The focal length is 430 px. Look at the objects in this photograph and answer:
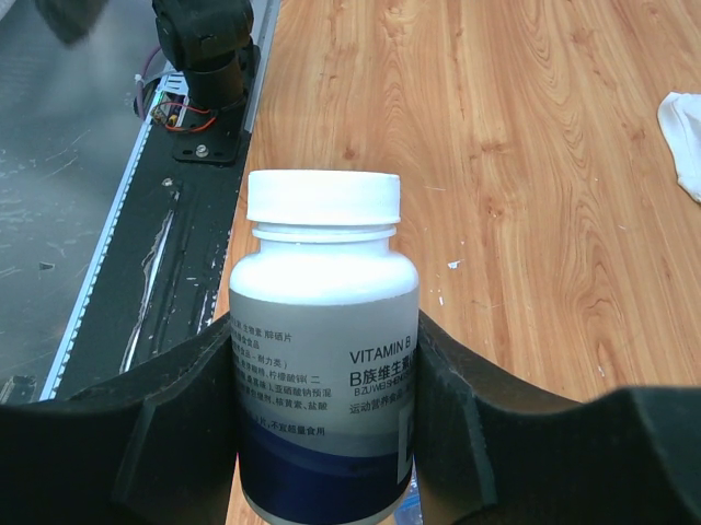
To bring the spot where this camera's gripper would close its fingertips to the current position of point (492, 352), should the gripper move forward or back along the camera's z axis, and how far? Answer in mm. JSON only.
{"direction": "forward", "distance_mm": 233}

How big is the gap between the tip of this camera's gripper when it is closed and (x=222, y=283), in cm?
28.2

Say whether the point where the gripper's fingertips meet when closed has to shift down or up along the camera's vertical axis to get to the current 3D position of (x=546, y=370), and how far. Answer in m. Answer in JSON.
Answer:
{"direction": "down", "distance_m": 0.079}

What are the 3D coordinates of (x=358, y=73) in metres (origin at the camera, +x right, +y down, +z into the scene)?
(0.015, -0.242, 0.552)

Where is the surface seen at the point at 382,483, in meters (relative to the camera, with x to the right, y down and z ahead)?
(0.009, 0.055, 0.103)

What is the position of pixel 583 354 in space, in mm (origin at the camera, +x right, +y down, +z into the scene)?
(214, 86, 383)

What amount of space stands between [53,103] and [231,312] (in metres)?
0.552

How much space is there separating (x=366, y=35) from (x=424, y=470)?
60.7cm

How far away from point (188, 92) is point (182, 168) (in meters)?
0.092

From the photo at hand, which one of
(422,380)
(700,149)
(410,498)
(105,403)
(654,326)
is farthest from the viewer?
(700,149)

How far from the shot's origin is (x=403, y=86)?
543mm

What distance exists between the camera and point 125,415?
0.206 feet

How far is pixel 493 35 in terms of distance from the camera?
596 millimetres

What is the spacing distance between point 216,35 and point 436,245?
0.967ft

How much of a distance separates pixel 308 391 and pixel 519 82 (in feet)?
1.892

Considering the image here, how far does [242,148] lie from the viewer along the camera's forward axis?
0.488 meters

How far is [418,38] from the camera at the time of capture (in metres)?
0.589

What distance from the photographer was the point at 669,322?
40.0 cm

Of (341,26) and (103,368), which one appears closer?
(103,368)

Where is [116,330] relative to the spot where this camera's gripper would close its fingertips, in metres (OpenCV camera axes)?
(-0.201, 0.045, 0.232)

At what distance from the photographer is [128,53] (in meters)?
0.553

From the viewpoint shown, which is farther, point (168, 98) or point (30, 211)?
point (168, 98)

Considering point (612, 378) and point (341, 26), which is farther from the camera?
point (341, 26)

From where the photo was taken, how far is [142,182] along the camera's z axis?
457 millimetres

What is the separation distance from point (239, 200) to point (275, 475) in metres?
0.384

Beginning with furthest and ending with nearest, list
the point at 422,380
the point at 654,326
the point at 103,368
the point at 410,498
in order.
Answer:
the point at 654,326
the point at 103,368
the point at 410,498
the point at 422,380

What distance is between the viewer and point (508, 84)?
0.549 m
